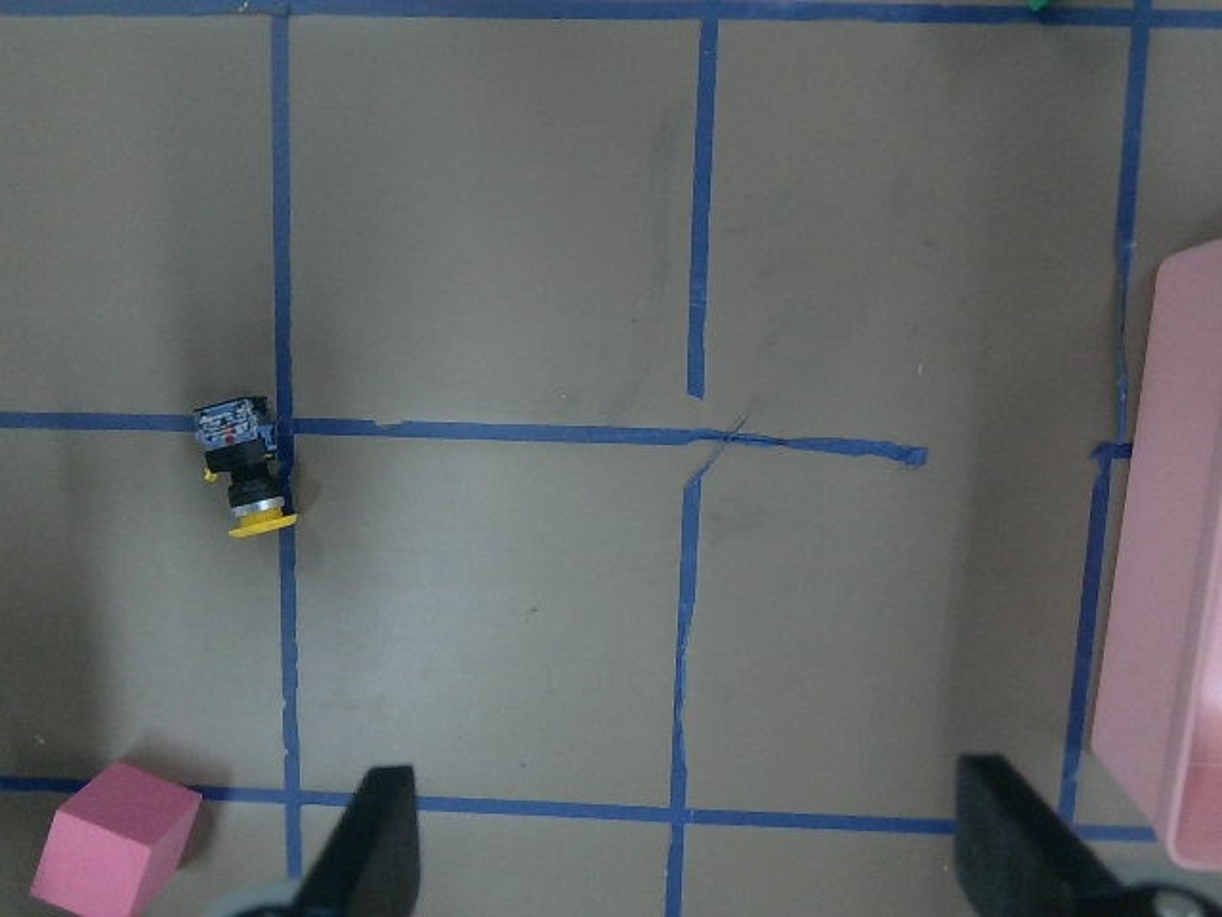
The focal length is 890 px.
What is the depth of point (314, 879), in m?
0.112
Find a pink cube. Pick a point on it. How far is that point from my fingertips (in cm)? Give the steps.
Where the fingertips would meet: at (680, 780), depth ~ 16.0 cm
Pink cube: at (117, 841), depth ~ 50.4 cm
Ahead = object depth - fingertip depth = 50.4 - 16.0 = 34.4 cm
Right of the fingertips ~ -29.5 cm
Down from the fingertips ~ 15.9 cm
Distance = sqrt(ahead**2 + right**2 + down**2) = sqrt(34.4**2 + (-29.5)**2 + 15.9**2) = 48.0 cm
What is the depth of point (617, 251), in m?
0.503
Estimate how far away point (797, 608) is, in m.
0.525
